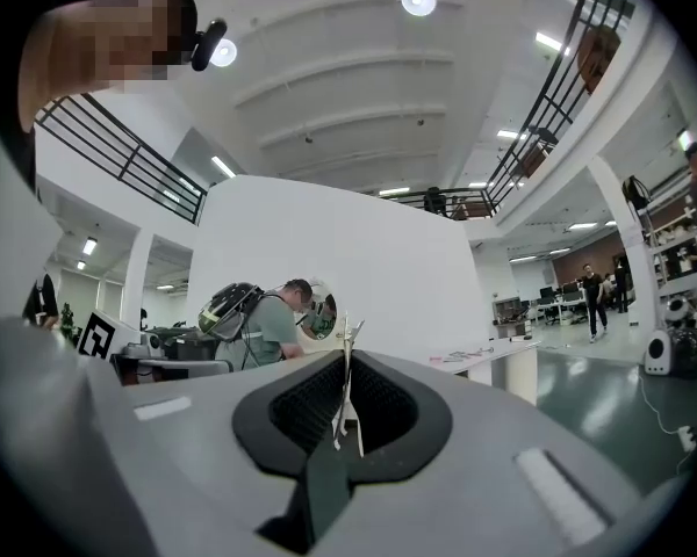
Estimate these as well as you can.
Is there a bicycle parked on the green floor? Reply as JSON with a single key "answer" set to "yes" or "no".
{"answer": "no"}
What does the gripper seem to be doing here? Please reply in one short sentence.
It seems to be holding or handling a thin, pale upright object at its centre.
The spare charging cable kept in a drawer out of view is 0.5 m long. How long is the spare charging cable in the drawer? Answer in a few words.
0.5 m long
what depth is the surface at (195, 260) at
7.9 feet
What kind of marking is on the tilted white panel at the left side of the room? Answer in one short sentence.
It has a bold black square-shaped marking on a white background.
